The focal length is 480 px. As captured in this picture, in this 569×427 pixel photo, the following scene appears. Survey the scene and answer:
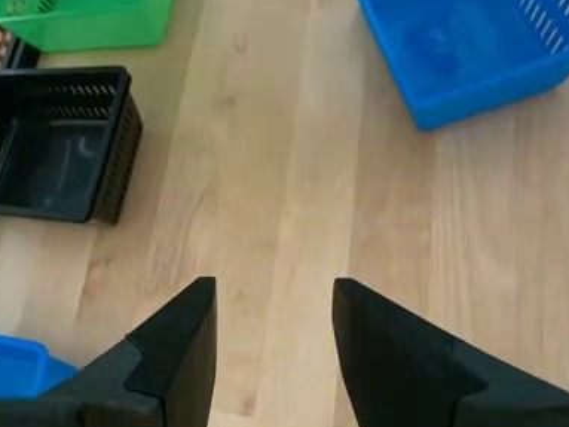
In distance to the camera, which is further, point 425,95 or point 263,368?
point 425,95

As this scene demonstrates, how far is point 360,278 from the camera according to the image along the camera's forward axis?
301 mm

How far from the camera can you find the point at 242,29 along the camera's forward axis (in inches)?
15.30

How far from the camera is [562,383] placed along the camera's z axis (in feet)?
0.858

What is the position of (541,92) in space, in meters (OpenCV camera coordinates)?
(0.159, -0.075, 0.319)

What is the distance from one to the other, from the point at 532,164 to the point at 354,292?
251 millimetres

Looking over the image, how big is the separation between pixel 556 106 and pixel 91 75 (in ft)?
0.996

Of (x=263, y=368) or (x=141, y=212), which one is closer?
(x=263, y=368)

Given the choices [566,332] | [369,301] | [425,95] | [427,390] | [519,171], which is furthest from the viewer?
[425,95]

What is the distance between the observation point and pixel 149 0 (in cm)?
36.3

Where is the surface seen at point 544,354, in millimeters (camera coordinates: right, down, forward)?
(136, 75, 268)

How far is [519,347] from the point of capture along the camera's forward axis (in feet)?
0.889

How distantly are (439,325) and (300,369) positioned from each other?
0.083 m

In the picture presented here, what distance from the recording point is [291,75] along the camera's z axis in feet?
1.191

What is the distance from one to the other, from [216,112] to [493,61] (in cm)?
19.3

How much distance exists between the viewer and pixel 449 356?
7.0cm

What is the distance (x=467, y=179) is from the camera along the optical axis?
309 millimetres

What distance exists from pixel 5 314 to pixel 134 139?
16.6cm

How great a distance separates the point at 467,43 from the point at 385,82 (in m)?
0.058

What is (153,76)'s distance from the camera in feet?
1.284

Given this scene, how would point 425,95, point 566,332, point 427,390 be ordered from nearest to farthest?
1. point 427,390
2. point 566,332
3. point 425,95

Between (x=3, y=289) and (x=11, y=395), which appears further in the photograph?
(x=3, y=289)

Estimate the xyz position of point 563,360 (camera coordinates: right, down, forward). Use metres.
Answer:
(0.144, 0.077, 0.265)
